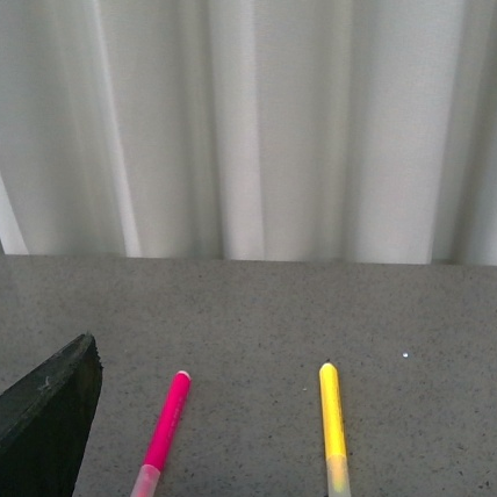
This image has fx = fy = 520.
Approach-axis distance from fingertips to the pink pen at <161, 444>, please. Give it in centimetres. 18 centimetres
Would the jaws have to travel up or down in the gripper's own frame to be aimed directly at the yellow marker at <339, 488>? down
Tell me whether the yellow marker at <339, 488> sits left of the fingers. no
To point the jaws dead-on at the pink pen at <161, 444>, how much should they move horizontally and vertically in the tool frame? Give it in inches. left 3 inches; down 10 inches
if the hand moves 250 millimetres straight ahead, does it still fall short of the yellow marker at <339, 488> no
